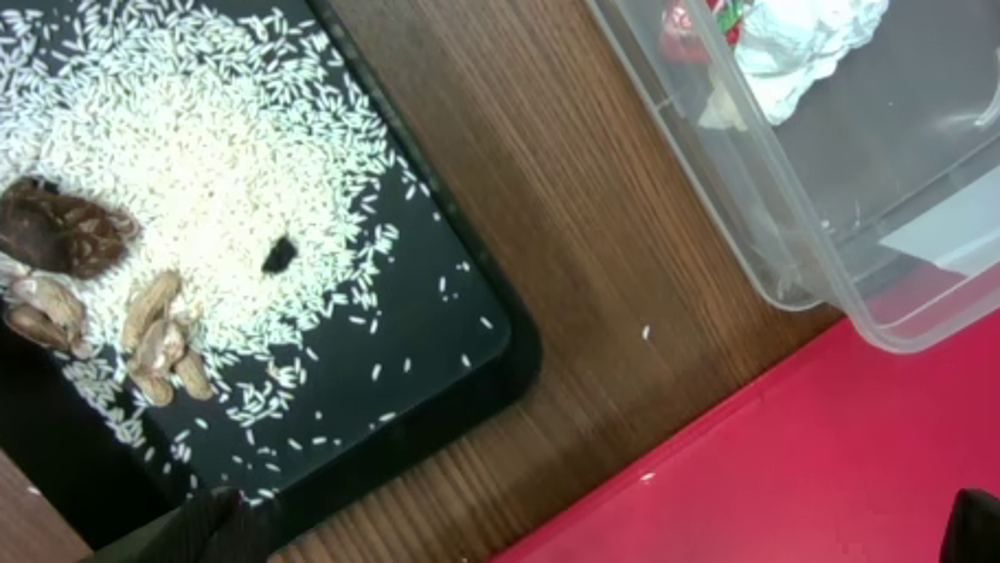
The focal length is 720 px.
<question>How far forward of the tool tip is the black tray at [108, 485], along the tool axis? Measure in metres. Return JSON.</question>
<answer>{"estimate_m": 0.154}</answer>
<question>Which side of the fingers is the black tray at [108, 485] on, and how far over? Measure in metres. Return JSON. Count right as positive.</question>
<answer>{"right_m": -0.207}</answer>
